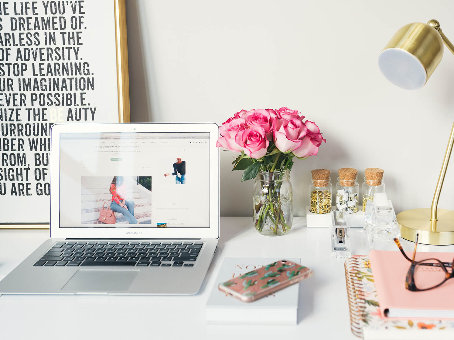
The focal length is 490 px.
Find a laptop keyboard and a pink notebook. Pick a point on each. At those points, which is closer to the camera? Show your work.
Laptop keyboard: pixel (121, 254), depth ~ 81.8 cm
Pink notebook: pixel (438, 297), depth ~ 62.8 cm
Comparison: 62.8 < 81.8
Closer: pink notebook
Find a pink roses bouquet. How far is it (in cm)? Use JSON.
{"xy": [270, 158], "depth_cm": 89.7}
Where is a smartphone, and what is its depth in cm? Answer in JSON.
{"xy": [264, 280], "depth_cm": 68.5}
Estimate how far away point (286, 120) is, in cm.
85.6
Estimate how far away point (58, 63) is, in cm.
96.4
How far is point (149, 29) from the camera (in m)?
0.986
